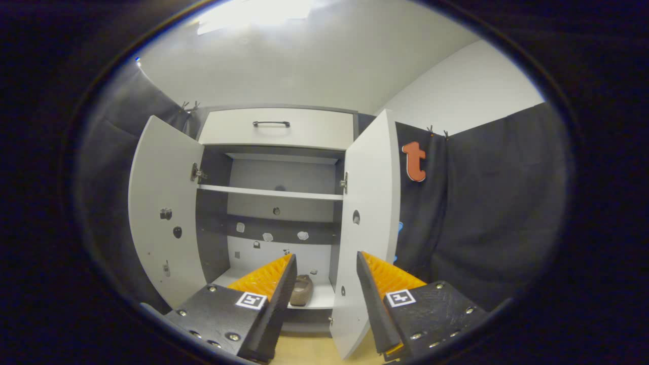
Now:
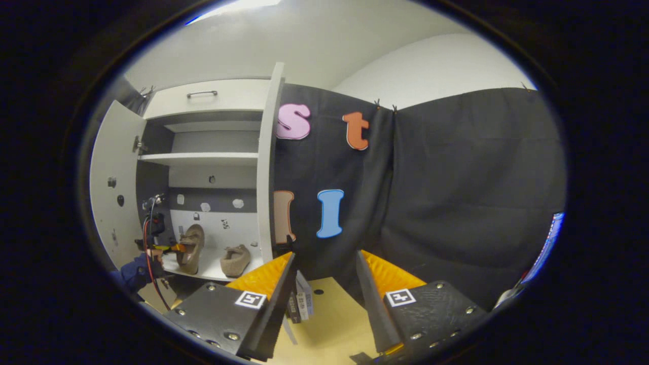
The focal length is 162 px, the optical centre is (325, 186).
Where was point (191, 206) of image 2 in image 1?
[251, 235]
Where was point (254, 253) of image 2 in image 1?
[315, 281]
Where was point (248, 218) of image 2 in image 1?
[312, 249]
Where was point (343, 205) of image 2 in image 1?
[401, 236]
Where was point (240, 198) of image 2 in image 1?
[305, 231]
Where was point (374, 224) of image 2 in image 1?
[427, 252]
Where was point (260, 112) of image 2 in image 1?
[341, 152]
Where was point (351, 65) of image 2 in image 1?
[393, 86]
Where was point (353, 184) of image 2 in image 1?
[411, 215]
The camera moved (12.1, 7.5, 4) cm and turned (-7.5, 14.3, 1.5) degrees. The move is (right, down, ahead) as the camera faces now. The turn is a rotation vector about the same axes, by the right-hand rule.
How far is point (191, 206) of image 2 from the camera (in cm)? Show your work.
Match in image 1: (251, 235)
Lens distortion: too large to triangulate
Depth by eye ≈ 54.6 cm
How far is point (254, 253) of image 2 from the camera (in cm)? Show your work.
Match in image 1: (315, 281)
Lens distortion: too large to triangulate
Depth by eye ≈ 64.6 cm
